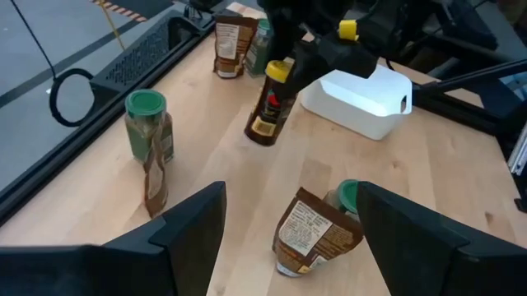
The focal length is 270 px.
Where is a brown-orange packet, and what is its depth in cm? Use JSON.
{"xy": [313, 234], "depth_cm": 27.7}
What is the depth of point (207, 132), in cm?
43.9
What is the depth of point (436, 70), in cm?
122.5
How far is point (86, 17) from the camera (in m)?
2.008
